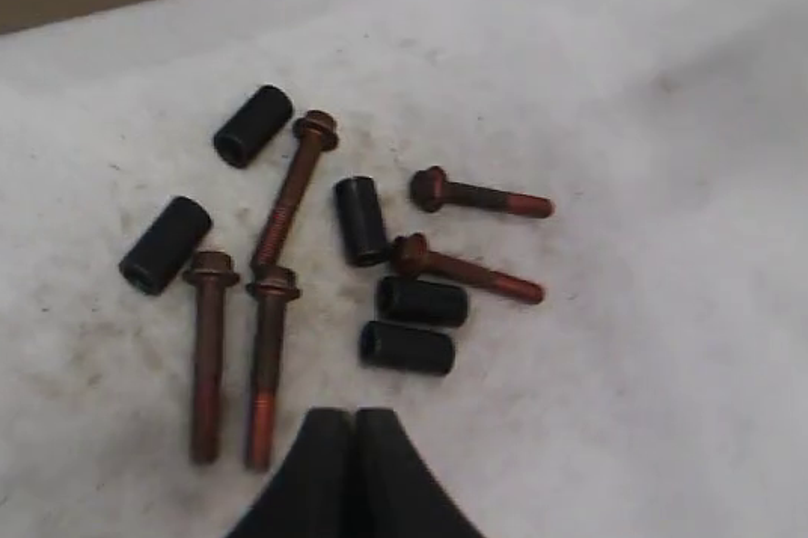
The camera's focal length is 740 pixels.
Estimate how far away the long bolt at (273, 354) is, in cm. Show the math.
True span ≈ 6.3 cm
Endpoints: (272, 453), (274, 267)
Apparent span = √((274 − 272)² + (453 − 267)²) = 186 px
Depth = focal length × true span / apparent span = 740 × 6.3 / 186 = 25.1 cm
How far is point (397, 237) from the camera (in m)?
0.294
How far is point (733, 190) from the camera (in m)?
0.375
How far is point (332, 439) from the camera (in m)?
0.103
